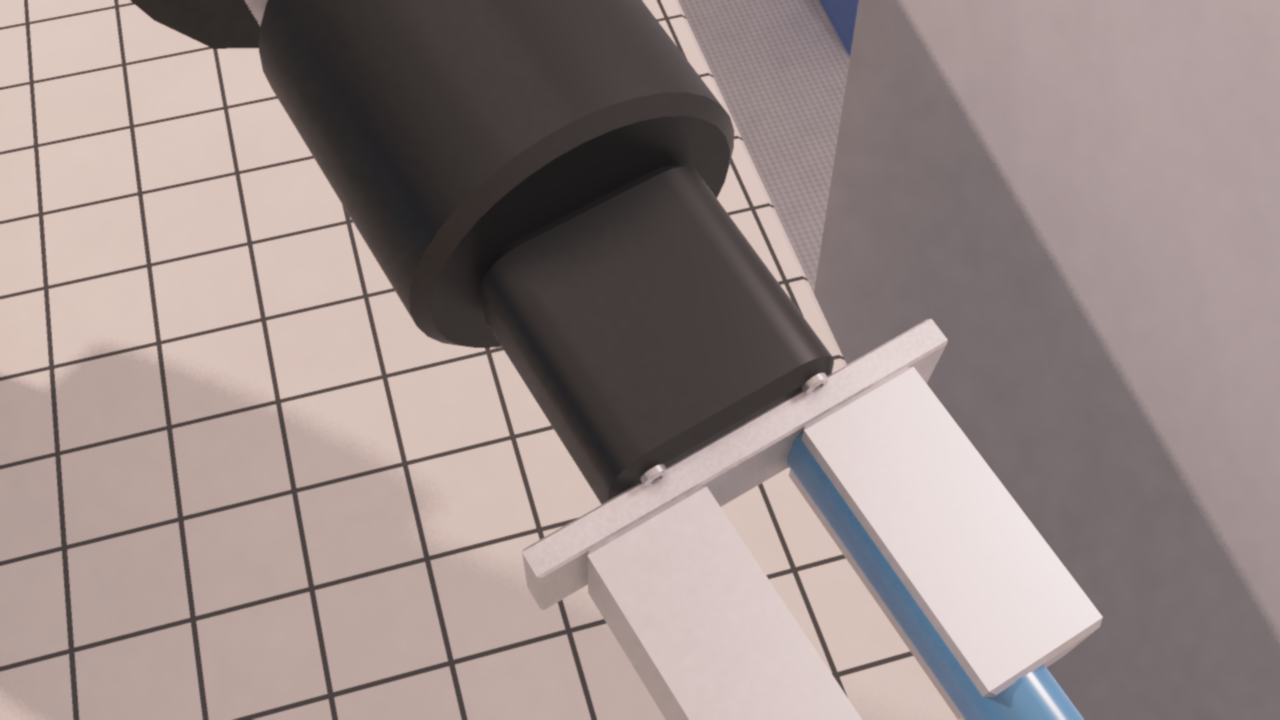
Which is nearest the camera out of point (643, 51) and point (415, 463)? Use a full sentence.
Of point (643, 51) and point (415, 463), the one in front from the camera's view is point (643, 51).

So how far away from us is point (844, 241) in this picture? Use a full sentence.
Looking through the camera, point (844, 241) is about 119.5 cm away.

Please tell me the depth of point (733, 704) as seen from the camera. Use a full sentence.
Along the camera's viewing axis, point (733, 704) is 23.4 cm out.

